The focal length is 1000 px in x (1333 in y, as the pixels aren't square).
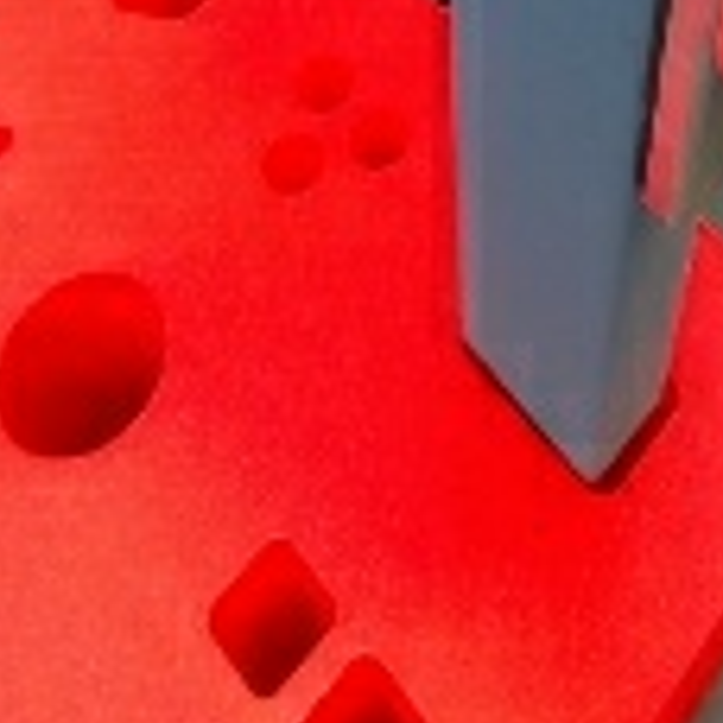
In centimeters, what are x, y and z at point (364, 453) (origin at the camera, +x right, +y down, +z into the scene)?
(0.1, 1.3, 20.0)

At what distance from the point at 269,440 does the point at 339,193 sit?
4.9 cm

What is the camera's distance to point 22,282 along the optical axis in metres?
0.23

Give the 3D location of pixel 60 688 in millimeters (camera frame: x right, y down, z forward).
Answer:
(-52, 43, 189)

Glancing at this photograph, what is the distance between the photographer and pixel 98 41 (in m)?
0.26

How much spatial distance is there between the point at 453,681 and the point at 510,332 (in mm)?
47

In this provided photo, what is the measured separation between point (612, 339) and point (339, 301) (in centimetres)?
7.8

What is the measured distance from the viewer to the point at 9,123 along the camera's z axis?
0.823ft

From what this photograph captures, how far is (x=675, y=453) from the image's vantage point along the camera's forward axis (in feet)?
0.63

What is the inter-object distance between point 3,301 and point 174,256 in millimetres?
37

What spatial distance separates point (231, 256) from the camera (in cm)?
22.5

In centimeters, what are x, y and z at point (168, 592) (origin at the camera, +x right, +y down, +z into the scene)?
(-3.5, 3.2, 19.4)

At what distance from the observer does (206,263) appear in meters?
0.23

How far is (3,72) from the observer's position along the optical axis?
25.9cm

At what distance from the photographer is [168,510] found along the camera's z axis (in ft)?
0.66

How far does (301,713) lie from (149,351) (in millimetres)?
83

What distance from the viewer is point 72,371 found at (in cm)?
24.0

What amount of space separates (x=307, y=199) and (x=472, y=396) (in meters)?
0.06
